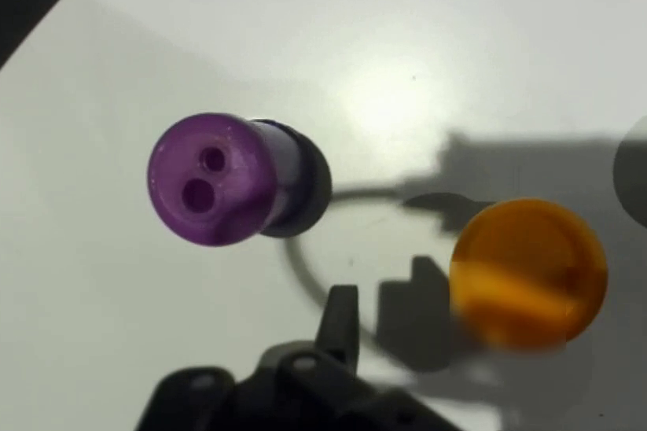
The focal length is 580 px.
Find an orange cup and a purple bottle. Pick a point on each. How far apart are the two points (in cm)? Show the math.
Orange cup: at (529, 253), depth ~ 18.9 cm
Purple bottle: at (214, 180), depth ~ 19.1 cm
Gap across the image ~ 10.6 cm
Depth gap = 19.1 - 18.9 = 0.2 cm
Straight-line distance = sqrt(gap across the image**2 + depth gap**2) = sqrt(10.6**2 + 0.2**2) = 10.6 cm
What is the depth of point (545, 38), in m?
0.230
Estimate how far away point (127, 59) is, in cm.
25.0
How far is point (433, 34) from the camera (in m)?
0.235
